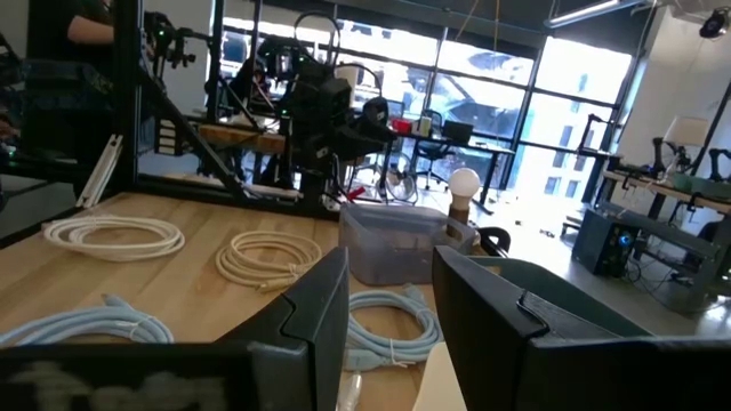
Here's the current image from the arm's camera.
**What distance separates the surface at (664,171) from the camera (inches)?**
120.2in, roughly.

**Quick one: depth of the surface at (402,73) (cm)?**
430.3cm, roughly.

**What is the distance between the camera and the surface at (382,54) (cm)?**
Its depth is about 425.4cm.

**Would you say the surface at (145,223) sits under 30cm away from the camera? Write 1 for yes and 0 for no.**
0

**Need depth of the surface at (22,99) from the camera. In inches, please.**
That's 28.3in.

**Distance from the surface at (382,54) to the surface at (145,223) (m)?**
That's roughly 4.108m.

